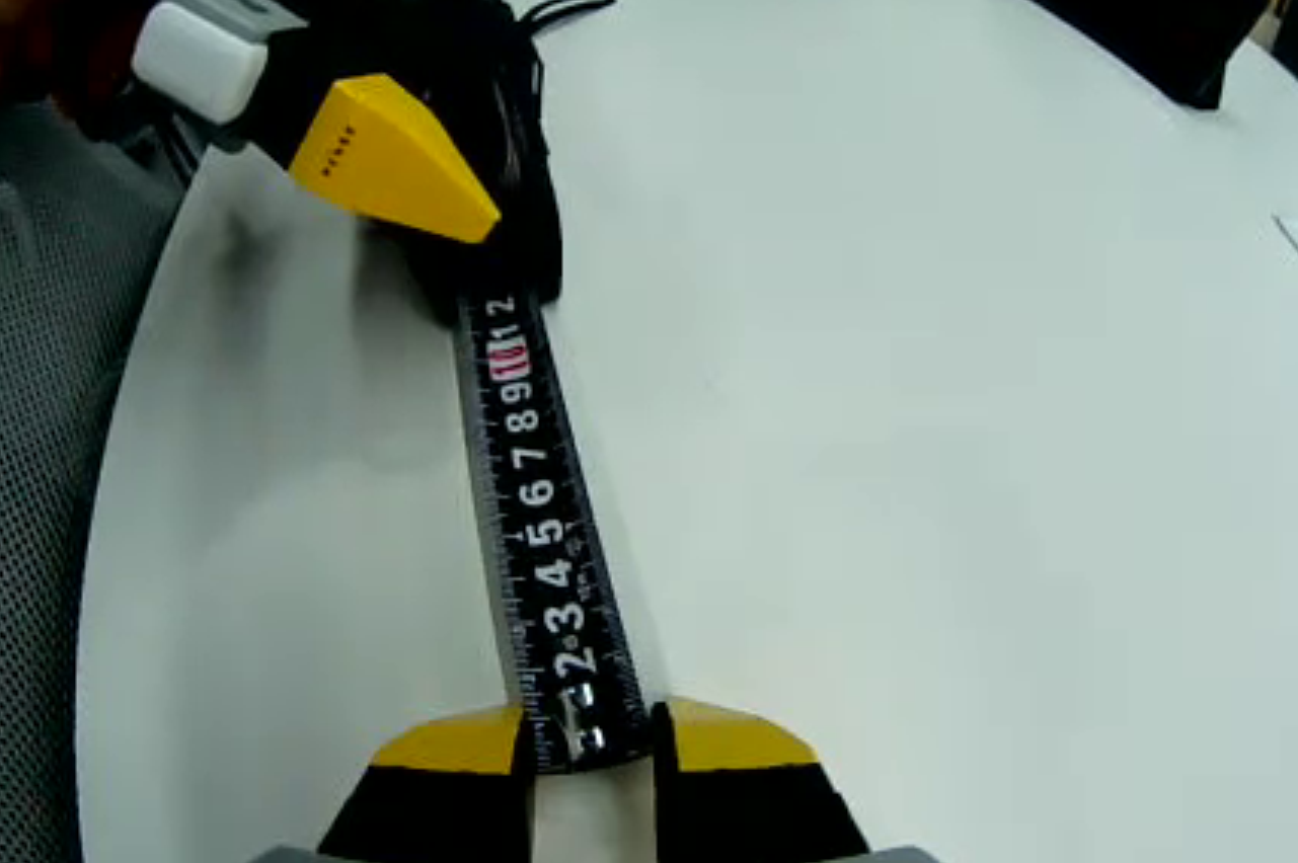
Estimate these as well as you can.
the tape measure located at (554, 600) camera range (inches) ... 4.9
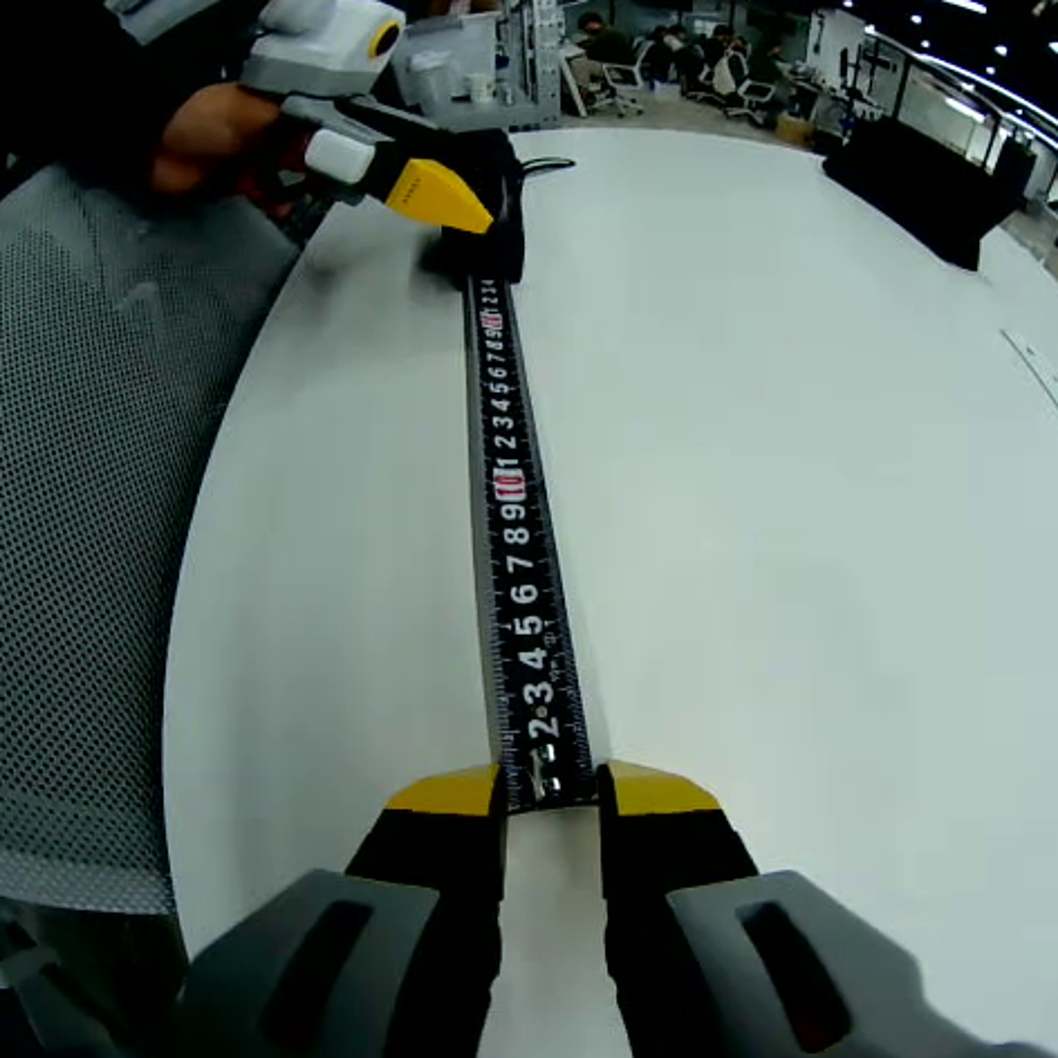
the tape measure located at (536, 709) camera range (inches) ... 4.8
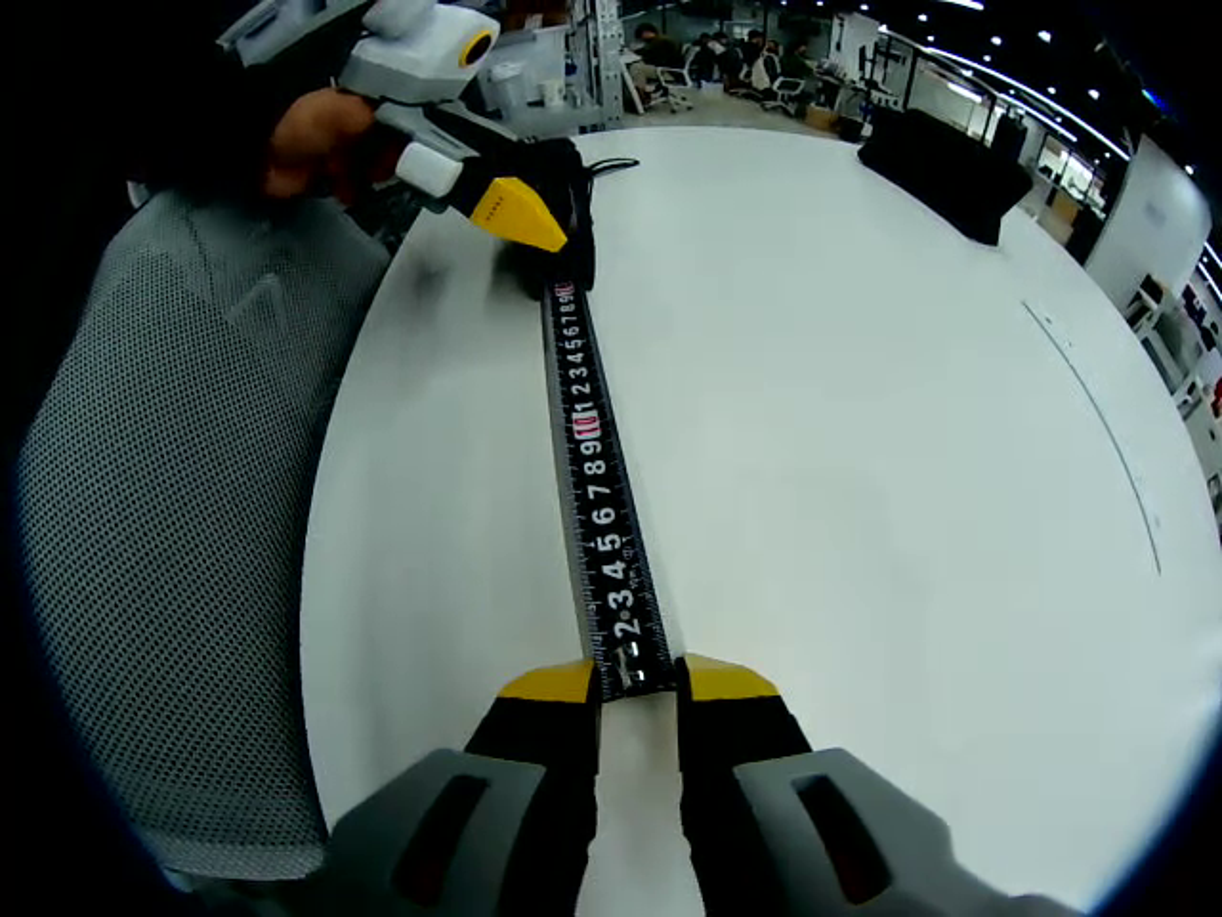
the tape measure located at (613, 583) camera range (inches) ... 5.0
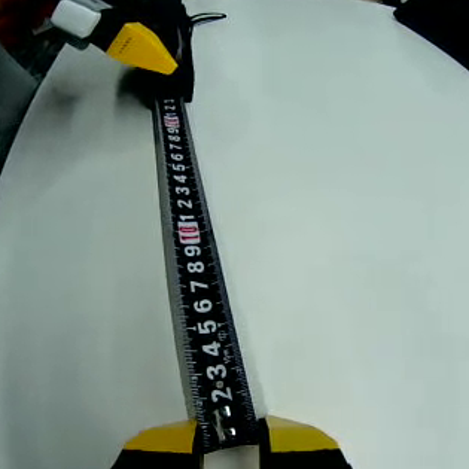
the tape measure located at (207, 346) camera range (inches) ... 5.1
